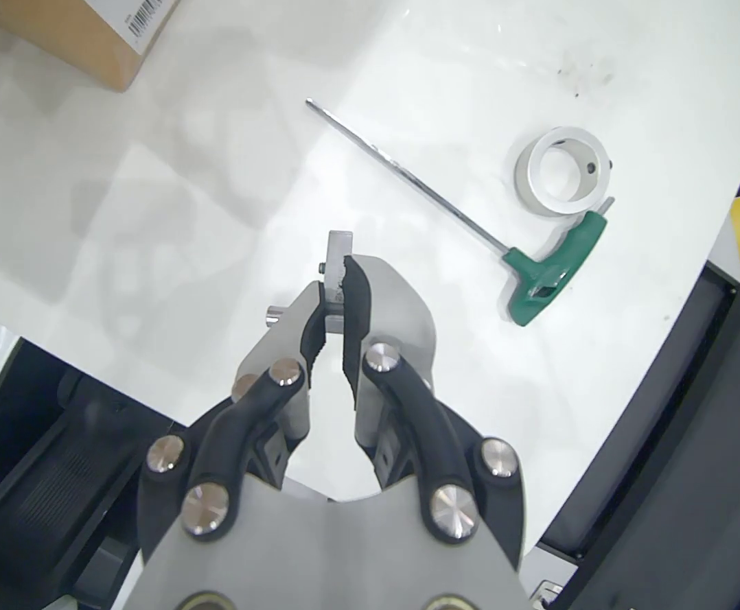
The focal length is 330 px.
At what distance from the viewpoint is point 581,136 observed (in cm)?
18.4

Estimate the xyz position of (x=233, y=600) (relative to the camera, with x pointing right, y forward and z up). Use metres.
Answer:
(-0.021, 0.049, -0.046)

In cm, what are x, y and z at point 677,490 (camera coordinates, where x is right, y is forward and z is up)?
(43.2, 46.5, -26.2)

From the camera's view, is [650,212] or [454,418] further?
[650,212]

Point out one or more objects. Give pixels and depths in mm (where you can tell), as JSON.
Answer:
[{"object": "hex key", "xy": [551, 269], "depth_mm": 192}, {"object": "pale metal ring", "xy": [562, 207]}]

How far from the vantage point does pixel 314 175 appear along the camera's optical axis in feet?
0.635

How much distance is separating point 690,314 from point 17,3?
1153 mm

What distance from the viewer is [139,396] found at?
207 millimetres

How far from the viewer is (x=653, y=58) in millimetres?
193

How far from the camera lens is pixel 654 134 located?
0.656 feet

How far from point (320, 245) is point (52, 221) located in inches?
6.95

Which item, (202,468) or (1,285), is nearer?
(202,468)

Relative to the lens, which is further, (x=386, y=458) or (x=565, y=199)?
(x=565, y=199)

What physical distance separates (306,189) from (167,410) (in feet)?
0.560

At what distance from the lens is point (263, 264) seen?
0.199m

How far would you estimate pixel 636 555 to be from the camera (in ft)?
1.546

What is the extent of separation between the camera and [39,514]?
0.427 metres

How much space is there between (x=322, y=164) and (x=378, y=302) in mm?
127
